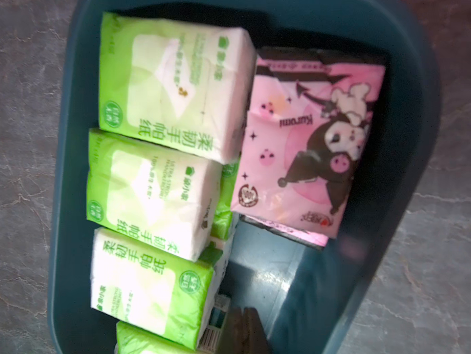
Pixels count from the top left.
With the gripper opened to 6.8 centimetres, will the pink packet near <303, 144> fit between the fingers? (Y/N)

Y

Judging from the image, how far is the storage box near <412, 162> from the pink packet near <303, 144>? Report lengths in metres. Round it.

0.04

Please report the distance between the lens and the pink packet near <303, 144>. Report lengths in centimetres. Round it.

10

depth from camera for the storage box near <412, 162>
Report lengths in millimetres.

84

